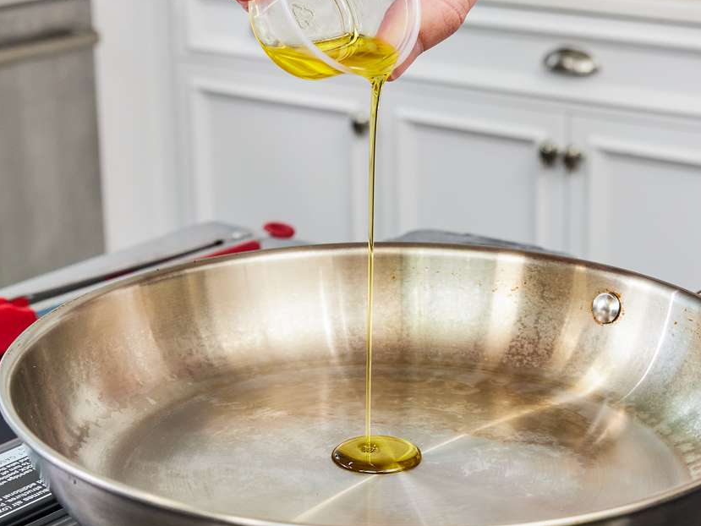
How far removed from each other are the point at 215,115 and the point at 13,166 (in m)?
0.43

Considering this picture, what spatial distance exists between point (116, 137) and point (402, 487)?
217 centimetres

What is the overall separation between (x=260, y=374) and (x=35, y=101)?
5.87 ft

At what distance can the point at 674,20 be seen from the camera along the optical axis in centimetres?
208

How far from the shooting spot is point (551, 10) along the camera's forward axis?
87.1 inches

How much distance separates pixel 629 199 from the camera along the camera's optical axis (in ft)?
7.34

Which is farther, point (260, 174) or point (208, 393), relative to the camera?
point (260, 174)

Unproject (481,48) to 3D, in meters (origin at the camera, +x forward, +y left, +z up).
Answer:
(2.32, -0.22, 0.36)

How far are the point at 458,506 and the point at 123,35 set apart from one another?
7.15ft

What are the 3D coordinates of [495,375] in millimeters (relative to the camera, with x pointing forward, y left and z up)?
(847, -88, -69)

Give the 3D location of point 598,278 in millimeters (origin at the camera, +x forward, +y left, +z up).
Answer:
(827, -149, -9)

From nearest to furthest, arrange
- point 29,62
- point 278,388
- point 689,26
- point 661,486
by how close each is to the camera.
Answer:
point 661,486
point 278,388
point 689,26
point 29,62

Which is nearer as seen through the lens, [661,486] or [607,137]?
[661,486]

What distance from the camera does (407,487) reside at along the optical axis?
68 cm

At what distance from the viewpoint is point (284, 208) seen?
2.71 metres

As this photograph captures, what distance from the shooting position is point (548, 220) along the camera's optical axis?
92.1 inches

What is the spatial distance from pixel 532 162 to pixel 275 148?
0.59 meters

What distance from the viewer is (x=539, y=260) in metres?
0.85

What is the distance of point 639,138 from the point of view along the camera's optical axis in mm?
2178

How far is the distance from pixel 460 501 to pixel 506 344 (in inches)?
8.2

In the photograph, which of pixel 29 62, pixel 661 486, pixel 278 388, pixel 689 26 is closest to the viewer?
pixel 661 486

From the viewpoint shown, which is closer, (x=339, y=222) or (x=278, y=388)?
(x=278, y=388)

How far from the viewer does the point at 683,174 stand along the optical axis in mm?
2159
